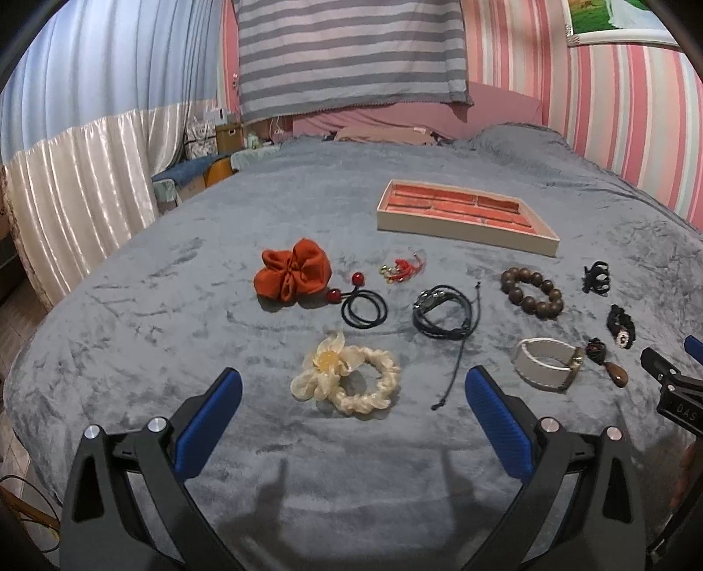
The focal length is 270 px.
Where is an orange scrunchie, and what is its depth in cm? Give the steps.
Position in the image: (296, 272)
Edge pixels: (253, 283), (328, 260)
Apparent span = √((328 − 253)² + (283 − 260)²) = 78 px
Real span ≈ 8.6 cm
Depth = focal length × real span ÷ apparent span = 270 × 8.6 ÷ 78 = 29.8 cm
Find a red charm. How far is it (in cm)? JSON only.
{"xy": [333, 296], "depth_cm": 28.8}
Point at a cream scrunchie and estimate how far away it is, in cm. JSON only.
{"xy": [333, 361], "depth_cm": 20.1}
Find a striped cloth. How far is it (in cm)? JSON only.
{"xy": [367, 68], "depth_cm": 145.7}
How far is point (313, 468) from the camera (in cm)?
15.2
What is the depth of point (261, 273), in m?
0.284
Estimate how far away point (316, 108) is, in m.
1.667
